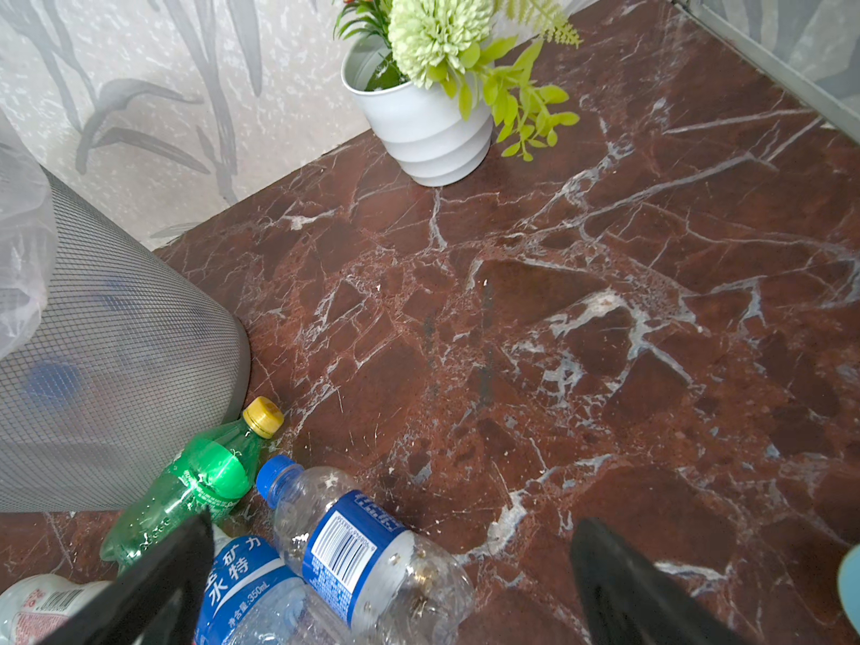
With a gradient filter shading the lower part of the frame, which of the green bottle at [208, 478] or the blue-capped bottle at [395, 585] receives heavier shading?
Answer:
the blue-capped bottle
Which direction, right or left, would you tug the green bottle at [208, 478] to get it farther from the middle of the image?
Answer:
left
For a vector drawn from the blue-capped bottle at [395, 585] to the green bottle at [208, 478] in image coordinates, does its horizontal component point left or right?
Answer:
left
If the image is revealed gradually from the bottom up, which of the blue-capped bottle at [395, 585] or the green bottle at [208, 478] appears last?
Answer:
the green bottle
If the true camera distance of the green bottle at [208, 478] were mistakenly recorded as the distance of the blue-capped bottle at [395, 585], would the recorded value for the blue-capped bottle at [395, 585] be too low or too high?
Answer:
too high
